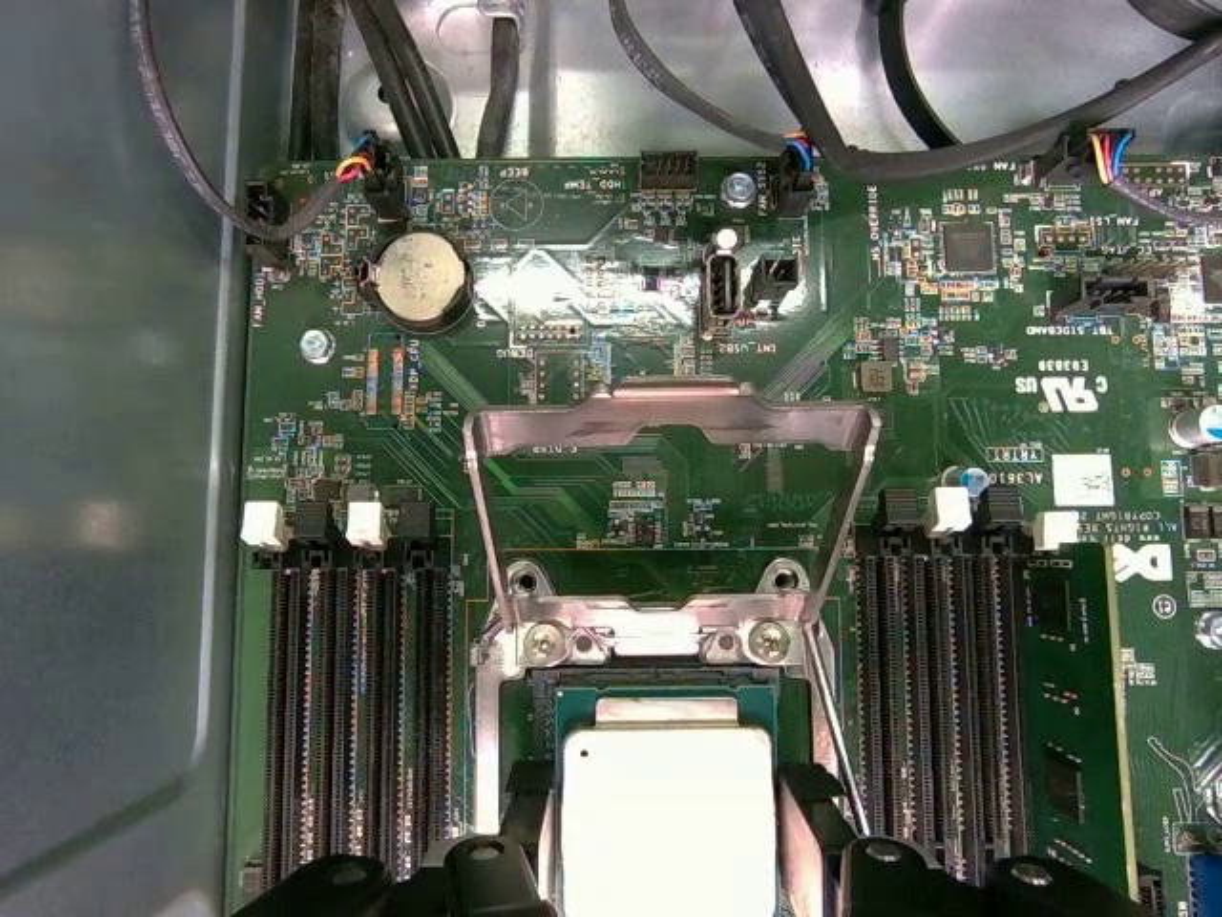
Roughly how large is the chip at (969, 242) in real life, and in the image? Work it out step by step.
Physical size ≈ 1.2 cm
Edges: (969, 222), (969, 272)
Size in pixels = 272 − 222 = 50 px
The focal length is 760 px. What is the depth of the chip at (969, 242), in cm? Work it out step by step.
Distance from the camera = focal length × physical size ÷ size in pixels = 760 × 1.2 ÷ 50 = 18.2 cm
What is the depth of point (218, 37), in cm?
16.0
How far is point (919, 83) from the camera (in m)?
0.189
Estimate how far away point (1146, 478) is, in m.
0.164
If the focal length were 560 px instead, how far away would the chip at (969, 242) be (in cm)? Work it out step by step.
Distance from the camera = focal length × physical size ÷ size in pixels = 560 × 1.2 ÷ 50 = 13.4 cm
